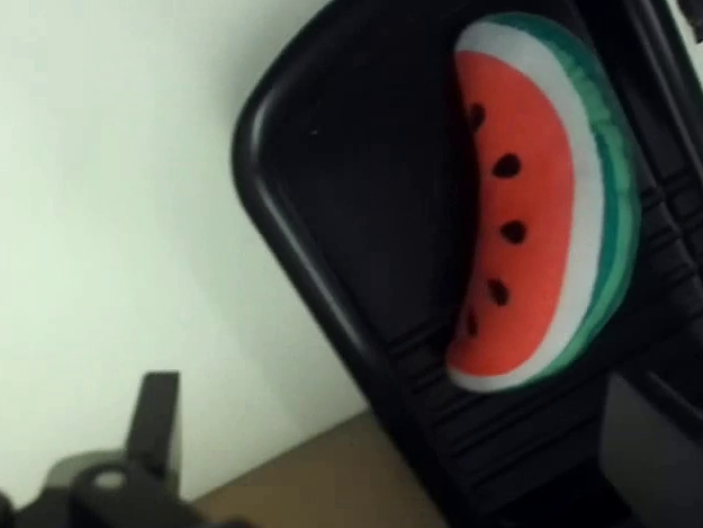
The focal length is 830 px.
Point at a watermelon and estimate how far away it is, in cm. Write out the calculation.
Pixel: (542, 218)
Opposite edges: (541, 380), (549, 18)
Size in pixels = sqrt((549 - 541)^2 + (380 - 18)^2) = 362 px
Real size: about 12.5 cm
Distance from the camera = focal length * real size / size in pixels = 830 * 12.5 / 362 = 28.7 cm
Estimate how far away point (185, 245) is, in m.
0.309
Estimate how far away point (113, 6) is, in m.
0.281
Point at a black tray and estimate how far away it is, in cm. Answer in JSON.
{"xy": [375, 172], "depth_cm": 30.1}
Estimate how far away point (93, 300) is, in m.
0.313
